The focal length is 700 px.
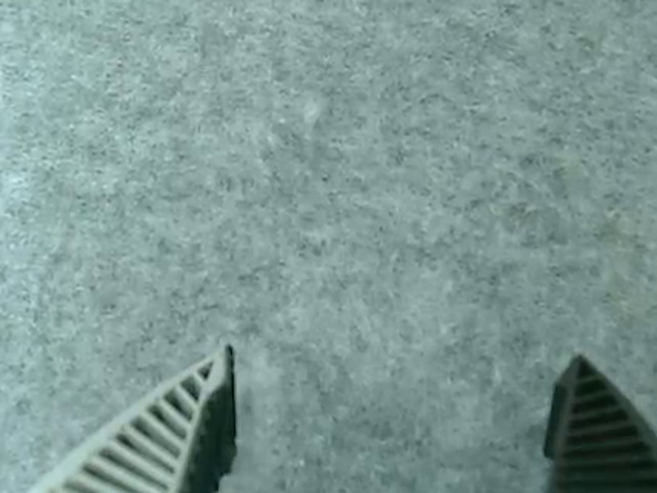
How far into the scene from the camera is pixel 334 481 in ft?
0.535

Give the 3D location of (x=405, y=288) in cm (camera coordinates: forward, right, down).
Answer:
(18.4, 2.0, 1.1)

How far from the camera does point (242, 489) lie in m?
0.160

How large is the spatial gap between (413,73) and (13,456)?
15.0 centimetres

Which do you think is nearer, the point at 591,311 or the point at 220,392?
the point at 220,392

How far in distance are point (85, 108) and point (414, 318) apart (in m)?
0.107

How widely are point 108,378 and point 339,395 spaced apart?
0.055 m

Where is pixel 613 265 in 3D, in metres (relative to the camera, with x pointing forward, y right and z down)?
(0.195, 0.077, 0.005)

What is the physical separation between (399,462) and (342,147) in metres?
0.086

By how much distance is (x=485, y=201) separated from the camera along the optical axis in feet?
0.651

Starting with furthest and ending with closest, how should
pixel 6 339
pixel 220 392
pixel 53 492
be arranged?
pixel 6 339, pixel 220 392, pixel 53 492

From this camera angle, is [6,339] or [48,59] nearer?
[6,339]

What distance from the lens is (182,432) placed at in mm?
105

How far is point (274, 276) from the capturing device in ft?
0.591

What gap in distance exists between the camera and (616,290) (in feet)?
0.631

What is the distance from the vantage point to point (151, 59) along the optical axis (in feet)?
0.662

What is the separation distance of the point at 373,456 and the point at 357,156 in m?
0.082

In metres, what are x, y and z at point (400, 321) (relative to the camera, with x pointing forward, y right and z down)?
(0.180, 0.018, 0.019)

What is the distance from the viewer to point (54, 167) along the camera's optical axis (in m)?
0.184

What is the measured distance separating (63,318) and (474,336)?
103 mm

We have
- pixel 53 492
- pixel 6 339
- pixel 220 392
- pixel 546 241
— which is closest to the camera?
pixel 53 492

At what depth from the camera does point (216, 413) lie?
112 mm

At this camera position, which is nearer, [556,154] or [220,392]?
[220,392]
